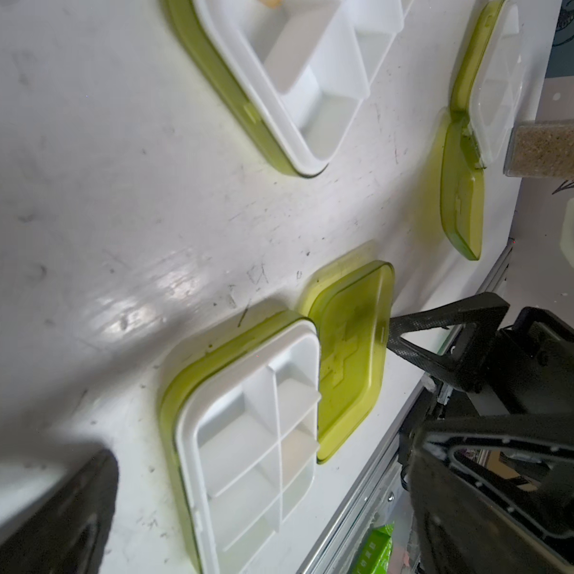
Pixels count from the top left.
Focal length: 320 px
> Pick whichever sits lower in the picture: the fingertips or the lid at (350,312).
the fingertips
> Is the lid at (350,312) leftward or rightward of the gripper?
right
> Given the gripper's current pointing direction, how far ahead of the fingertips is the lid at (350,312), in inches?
3.2
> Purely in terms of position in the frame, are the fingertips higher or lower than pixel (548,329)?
lower
